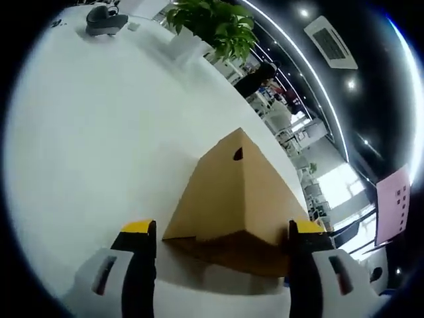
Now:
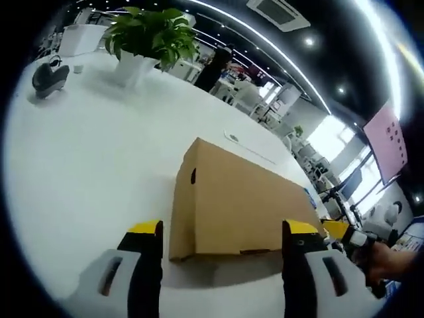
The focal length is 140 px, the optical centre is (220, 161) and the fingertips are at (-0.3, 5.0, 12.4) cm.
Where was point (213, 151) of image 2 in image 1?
[251, 145]
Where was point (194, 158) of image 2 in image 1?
[238, 140]
